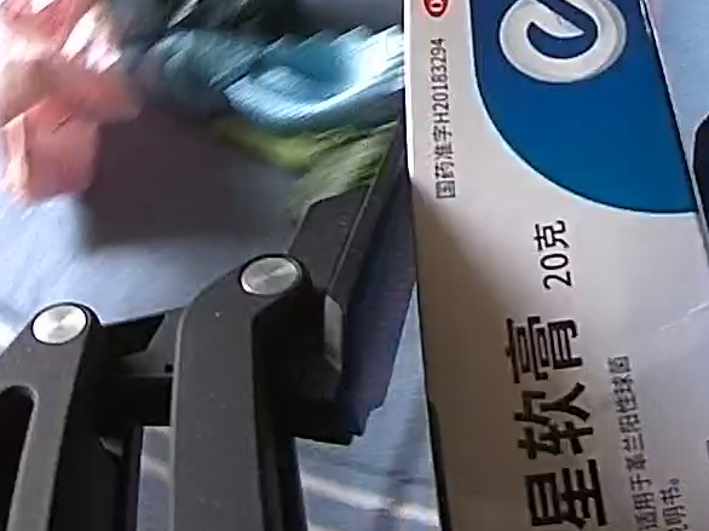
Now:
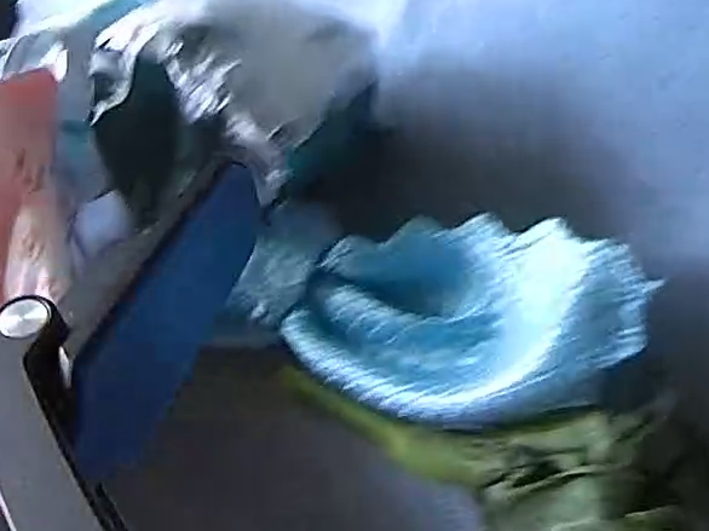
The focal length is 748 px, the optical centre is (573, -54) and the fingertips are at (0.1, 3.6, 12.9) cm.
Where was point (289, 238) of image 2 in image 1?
[245, 41]
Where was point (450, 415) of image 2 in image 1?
[311, 116]
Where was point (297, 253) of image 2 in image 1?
[247, 48]
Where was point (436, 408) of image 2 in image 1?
[305, 112]
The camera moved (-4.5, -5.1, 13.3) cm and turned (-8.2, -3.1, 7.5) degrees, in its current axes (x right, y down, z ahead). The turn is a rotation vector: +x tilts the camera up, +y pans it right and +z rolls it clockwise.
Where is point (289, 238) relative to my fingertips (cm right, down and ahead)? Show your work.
Match in image 1: (245, 41)
Lens distortion: significant, but it mostly cancels in the depth
Corrected for the turn = (245, 41) rotated by (8.2, 3.1, -7.5) degrees = (303, -29)
Shift in y = -29 - 238 = -267 px
Pixels from centre = -29 - (-54) = 25 px
Depth = (focal length × move down - pixels from centre × move ahead) / shift = (748 × (-5.1) - 25 × 13.3) / (-267) = (-3814.8 - 332.5) / (-267) = -4147.3 / (-267) = 15.5 cm
Right of the camera ≈ -6.6 cm
Down from the camera ≈ 6.8 cm
From the fingertips = (right, down, depth) - fingertips = (-6.6, 6.8, 15.5) - (0.1, 3.6, 12.9) = (-6.7, 3.2, 2.6) cm
Would closing now pinch that exact spot? no
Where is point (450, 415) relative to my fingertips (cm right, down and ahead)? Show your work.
Match in image 1: (311, 116)
Lens distortion: too large to triangulate
Depth ≈ 11.4 cm
Right of the camera ≈ -2.2 cm
Down from the camera ≈ 8.5 cm
From the fingertips = (right, down, depth) - fingertips = (-2.2, 8.5, 11.4) - (0.1, 3.6, 12.9) = (-2.3, 4.9, -1.5) cm
Would closing now pinch that exact spot? no
